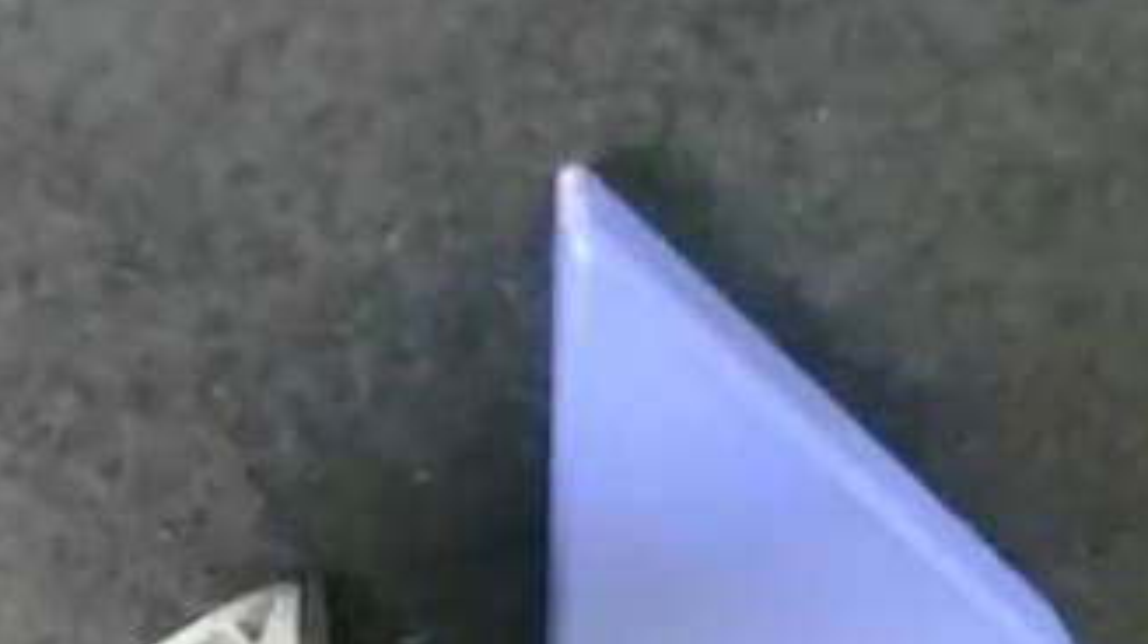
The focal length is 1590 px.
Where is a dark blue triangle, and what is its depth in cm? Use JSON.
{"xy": [733, 614], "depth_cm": 10.7}
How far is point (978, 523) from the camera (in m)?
0.103
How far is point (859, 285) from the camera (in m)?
0.095
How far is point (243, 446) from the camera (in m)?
0.103
